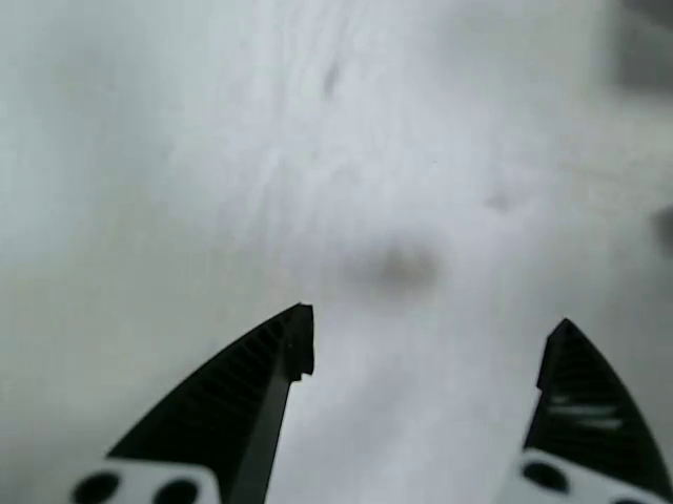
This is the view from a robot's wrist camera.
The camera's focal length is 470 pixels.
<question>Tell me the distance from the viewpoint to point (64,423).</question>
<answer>The depth is 0.169 metres.</answer>
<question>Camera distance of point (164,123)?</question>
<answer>Depth: 0.181 metres.</answer>
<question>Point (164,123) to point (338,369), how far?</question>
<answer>approx 0.113 metres</answer>
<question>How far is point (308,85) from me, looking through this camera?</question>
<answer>0.179 metres or so.</answer>
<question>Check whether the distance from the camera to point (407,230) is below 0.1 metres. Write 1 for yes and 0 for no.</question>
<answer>0</answer>
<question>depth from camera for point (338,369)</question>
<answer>That's 0.164 metres.</answer>
